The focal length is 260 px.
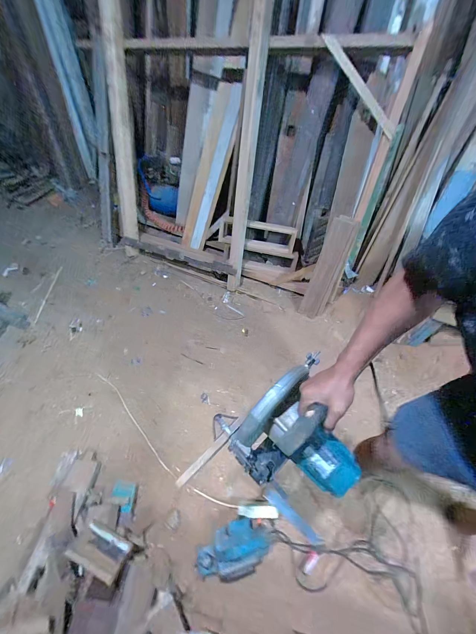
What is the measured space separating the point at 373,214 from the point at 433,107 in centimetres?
49.5

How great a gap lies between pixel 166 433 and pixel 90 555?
485mm

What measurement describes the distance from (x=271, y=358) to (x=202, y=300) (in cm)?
62.4

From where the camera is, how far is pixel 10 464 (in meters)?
1.29

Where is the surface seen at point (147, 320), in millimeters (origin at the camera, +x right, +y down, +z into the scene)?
(-609, 24, 1755)

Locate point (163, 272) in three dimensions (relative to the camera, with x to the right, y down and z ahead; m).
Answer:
(-0.580, -0.341, 2.026)

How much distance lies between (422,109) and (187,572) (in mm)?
2175

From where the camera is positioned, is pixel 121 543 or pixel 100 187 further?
pixel 100 187

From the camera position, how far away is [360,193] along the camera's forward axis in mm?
1386

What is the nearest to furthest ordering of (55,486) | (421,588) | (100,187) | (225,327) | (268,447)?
1. (268,447)
2. (421,588)
3. (55,486)
4. (225,327)
5. (100,187)

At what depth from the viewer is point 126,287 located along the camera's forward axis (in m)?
2.03

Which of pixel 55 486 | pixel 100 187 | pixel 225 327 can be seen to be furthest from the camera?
pixel 100 187

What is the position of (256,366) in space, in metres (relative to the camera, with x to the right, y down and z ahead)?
(0.112, 0.303, 1.597)

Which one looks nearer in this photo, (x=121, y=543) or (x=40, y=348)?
(x=121, y=543)

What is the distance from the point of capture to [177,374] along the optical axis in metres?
1.49

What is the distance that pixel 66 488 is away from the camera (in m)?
1.14

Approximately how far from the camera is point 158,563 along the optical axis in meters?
0.97

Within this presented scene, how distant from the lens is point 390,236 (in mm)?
1659

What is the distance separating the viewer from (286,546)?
100.1 centimetres

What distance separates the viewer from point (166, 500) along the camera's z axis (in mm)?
1107

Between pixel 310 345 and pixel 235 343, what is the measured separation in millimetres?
479

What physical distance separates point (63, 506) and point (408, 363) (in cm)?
171.5
